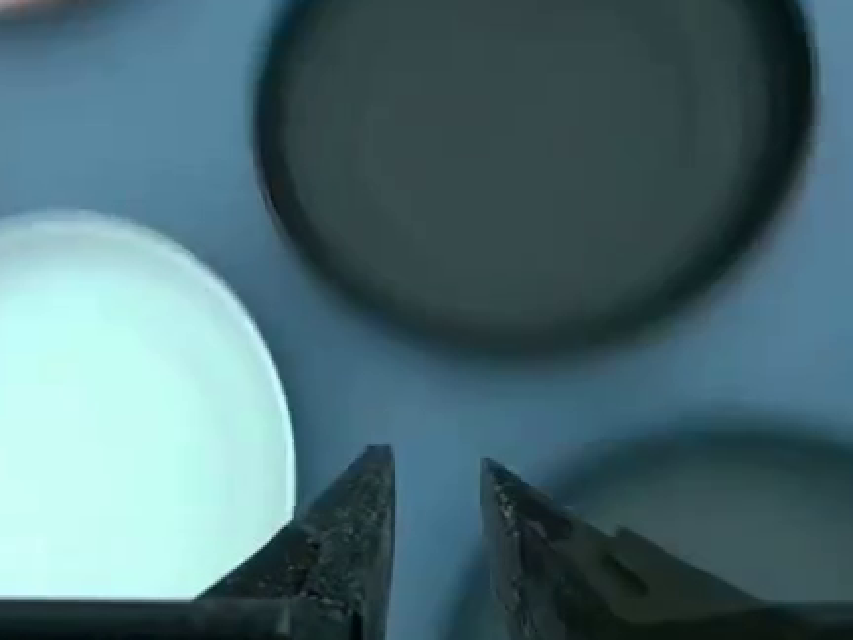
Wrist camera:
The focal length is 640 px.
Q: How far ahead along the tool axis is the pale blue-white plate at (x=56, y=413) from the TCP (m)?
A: Around 0.14 m forward.
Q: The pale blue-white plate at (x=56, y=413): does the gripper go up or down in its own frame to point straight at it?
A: It's down.
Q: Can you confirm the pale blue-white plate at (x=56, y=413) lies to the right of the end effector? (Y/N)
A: N.
